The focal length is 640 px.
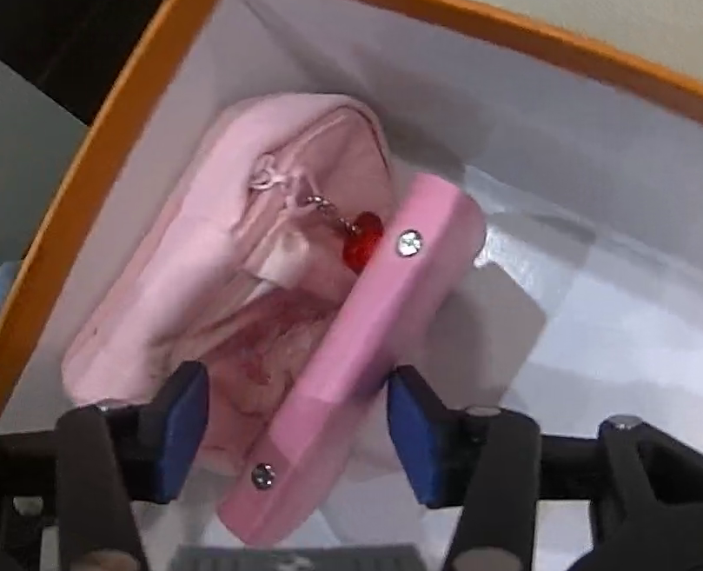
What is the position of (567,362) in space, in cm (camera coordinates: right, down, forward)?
(7.1, 2.6, 20.6)

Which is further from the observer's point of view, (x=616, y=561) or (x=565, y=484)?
(x=565, y=484)

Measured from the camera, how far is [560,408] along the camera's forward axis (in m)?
0.203

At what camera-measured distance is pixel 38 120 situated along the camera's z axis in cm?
50.4

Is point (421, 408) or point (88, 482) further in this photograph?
point (421, 408)

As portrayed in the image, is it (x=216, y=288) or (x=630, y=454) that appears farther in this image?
(x=216, y=288)

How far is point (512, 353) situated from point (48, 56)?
47.1 centimetres

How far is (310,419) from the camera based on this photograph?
4.99 inches

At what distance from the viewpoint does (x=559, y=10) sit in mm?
232

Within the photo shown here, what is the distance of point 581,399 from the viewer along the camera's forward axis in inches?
7.98

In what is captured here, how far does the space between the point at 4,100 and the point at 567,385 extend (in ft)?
1.558

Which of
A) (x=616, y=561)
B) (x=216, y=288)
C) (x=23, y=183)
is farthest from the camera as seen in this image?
(x=23, y=183)

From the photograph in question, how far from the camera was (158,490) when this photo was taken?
90 millimetres

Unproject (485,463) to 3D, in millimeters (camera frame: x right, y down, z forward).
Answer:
(18, 24, 83)

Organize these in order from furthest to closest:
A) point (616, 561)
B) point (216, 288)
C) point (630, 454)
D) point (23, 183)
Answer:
point (23, 183)
point (216, 288)
point (630, 454)
point (616, 561)

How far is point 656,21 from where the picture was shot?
21.9 cm

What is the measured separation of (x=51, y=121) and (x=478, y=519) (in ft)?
1.811

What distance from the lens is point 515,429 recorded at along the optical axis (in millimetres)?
92

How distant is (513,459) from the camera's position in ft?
0.274

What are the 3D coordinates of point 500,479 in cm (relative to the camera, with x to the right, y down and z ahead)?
(1.9, 2.5, 7.8)

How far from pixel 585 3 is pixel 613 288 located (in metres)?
0.114

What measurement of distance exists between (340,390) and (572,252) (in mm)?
114
